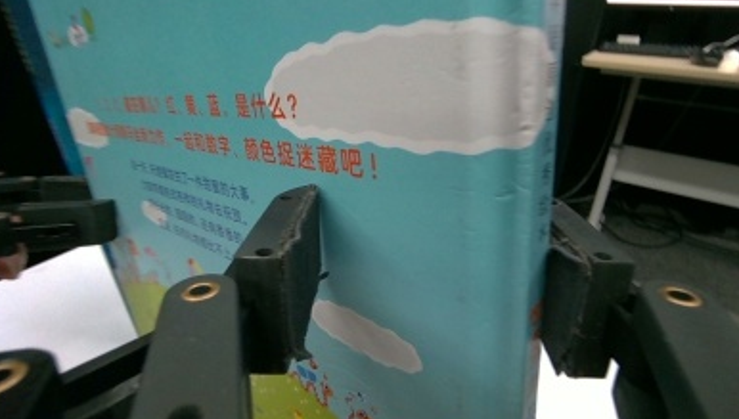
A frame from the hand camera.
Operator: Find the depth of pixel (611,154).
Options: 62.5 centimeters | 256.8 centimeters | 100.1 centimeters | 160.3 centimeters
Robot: 160.3 centimeters
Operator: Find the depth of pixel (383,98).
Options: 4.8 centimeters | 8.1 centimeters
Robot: 8.1 centimeters
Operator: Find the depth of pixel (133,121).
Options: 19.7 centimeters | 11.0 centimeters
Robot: 19.7 centimeters
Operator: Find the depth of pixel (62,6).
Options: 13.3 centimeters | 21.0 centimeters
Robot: 21.0 centimeters
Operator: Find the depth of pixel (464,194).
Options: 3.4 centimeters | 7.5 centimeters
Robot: 7.5 centimeters
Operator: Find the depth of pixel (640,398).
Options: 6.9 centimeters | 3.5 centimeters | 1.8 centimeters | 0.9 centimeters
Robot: 6.9 centimeters
